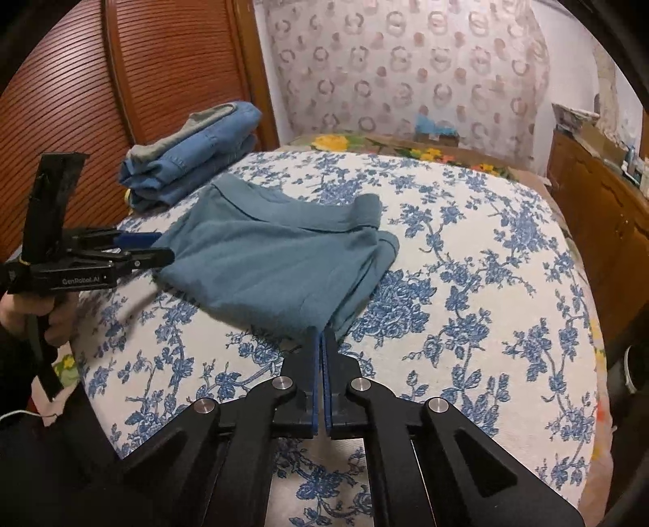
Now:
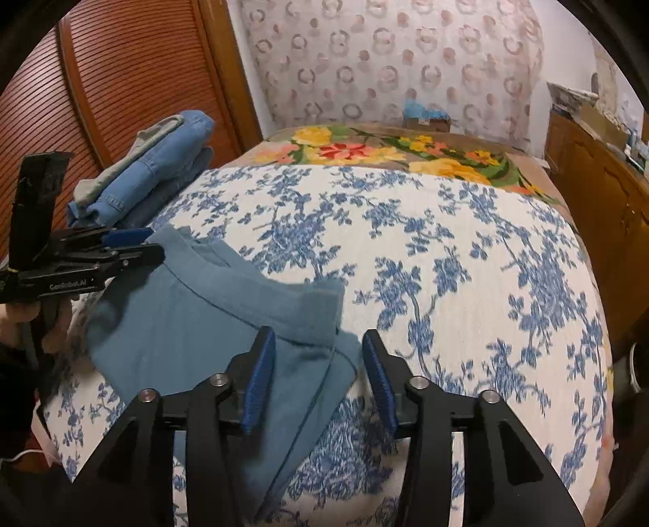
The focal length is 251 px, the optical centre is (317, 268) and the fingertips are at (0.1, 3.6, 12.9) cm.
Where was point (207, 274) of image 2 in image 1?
[269, 208]
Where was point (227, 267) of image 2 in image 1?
[289, 203]
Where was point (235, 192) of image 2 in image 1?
[284, 166]
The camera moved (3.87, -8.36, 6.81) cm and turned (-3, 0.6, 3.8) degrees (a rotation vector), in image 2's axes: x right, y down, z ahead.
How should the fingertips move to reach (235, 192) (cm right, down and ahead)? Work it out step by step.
Match in image 1: (284, 166)
Lens distortion: too large to triangulate
Depth ≈ 30.8 cm
Right of the camera ≈ -10.9 cm
Down from the camera ≈ -10.1 cm
From the fingertips = (right, down, depth) - fingertips = (-10.9, -10.1, 30.8) - (0.1, 3.6, 12.9) = (-11.0, -13.7, 17.9) cm
Between the fingers? no
